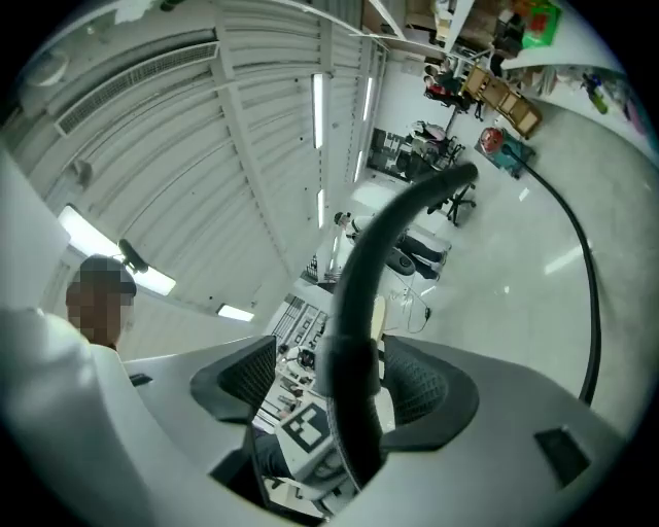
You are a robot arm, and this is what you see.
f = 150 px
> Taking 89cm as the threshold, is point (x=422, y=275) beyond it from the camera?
yes
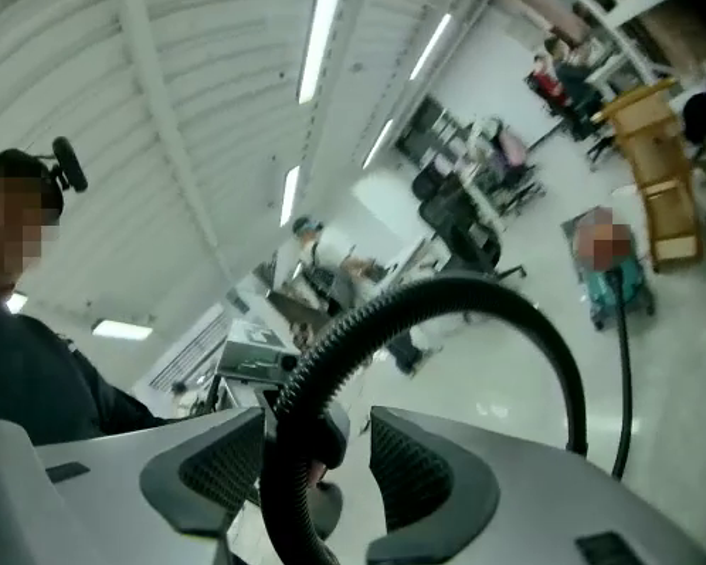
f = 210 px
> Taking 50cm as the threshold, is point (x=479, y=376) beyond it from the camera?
yes
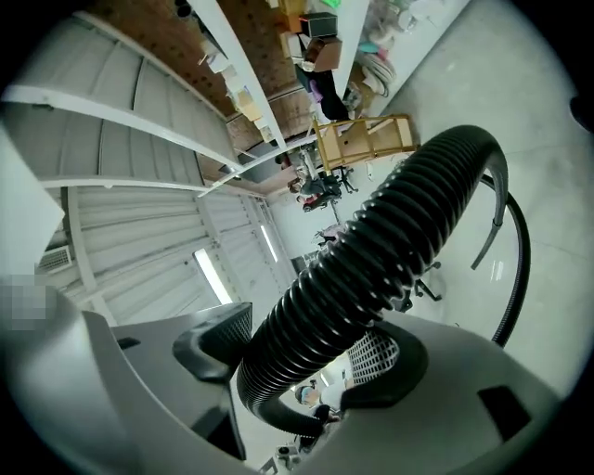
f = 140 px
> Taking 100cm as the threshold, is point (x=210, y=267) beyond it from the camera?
yes
